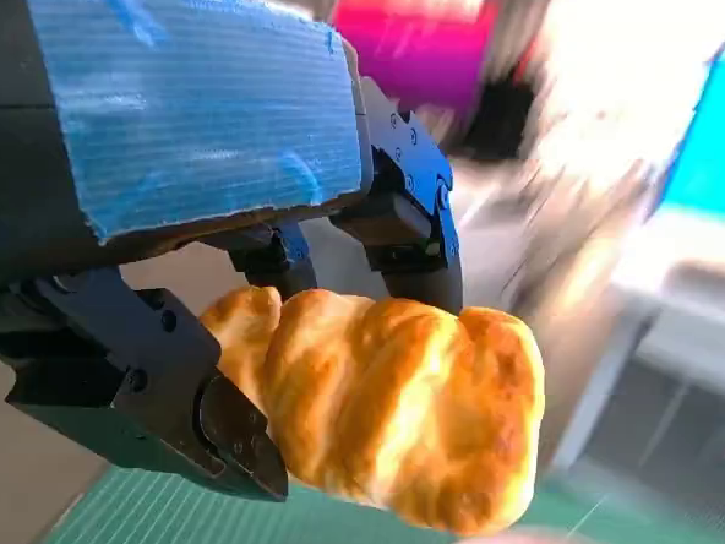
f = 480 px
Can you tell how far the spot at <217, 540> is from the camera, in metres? 0.341 metres
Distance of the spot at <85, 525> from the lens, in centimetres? 33.2 centimetres
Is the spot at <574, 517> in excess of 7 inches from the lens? Yep
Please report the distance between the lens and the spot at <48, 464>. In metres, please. 0.370 metres
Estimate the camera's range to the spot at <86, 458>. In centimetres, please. 38.2 centimetres
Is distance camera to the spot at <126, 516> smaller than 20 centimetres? Nope
